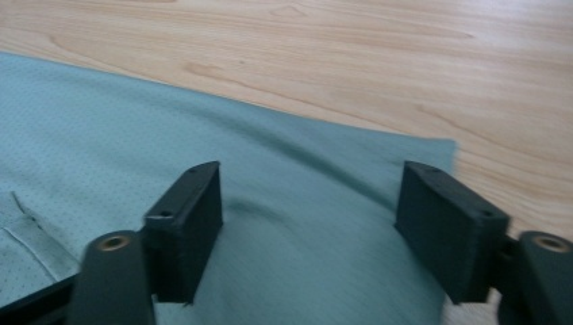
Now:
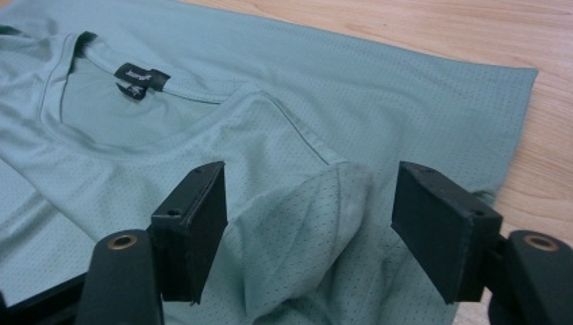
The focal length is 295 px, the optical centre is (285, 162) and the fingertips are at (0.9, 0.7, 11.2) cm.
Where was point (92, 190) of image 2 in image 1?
out of view
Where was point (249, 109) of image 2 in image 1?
out of view
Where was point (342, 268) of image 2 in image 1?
out of view
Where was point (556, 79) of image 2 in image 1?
[472, 138]
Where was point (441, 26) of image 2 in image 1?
[319, 60]
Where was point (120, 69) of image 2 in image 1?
out of view
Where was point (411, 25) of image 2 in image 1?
[279, 60]
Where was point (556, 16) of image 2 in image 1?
[457, 41]
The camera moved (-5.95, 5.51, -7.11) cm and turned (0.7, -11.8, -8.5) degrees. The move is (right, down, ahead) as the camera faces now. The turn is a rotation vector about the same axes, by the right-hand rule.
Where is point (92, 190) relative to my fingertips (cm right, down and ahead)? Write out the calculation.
Same point in image 1: out of view, so can't triangulate
Depth by eye ≈ 17.5 cm
Right of the camera ≈ -11.6 cm
Down from the camera ≈ 1.7 cm
From the fingertips = (right, down, depth) - fingertips = (-11.6, 1.7, 17.5) - (0.9, 0.7, 11.2) = (-12.5, 1.0, 6.3) cm
Would closing now pinch that exact spot? no
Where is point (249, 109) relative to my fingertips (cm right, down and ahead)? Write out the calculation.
Same point in image 1: out of view, so can't triangulate
Depth by eye ≈ 18.6 cm
Right of the camera = (x - centre x) * depth / focal length = (249 - 285) * 18.6 / 295 = -2.3 cm
Down from the camera = (y - centre y) * depth / focal length = (109 - 162) * 18.6 / 295 = -3.3 cm
From the fingertips = (right, down, depth) - fingertips = (-2.3, -3.3, 18.6) - (0.9, 0.7, 11.2) = (-3.2, -4.0, 7.4) cm
Would closing now pinch that exact spot? no
